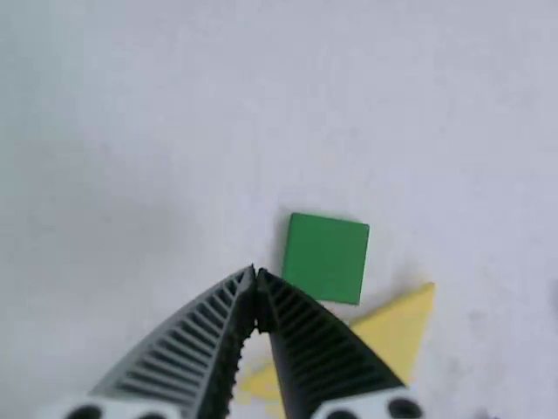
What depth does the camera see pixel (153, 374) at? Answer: About 3.4 in
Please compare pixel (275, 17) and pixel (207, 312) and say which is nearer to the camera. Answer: Pixel (207, 312)
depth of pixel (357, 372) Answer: About 3.5 in
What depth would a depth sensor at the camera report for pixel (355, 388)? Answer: About 3.4 in
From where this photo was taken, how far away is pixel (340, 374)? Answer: About 3.5 in
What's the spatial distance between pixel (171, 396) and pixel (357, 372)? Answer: About 1.6 in
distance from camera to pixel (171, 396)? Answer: About 3.2 in
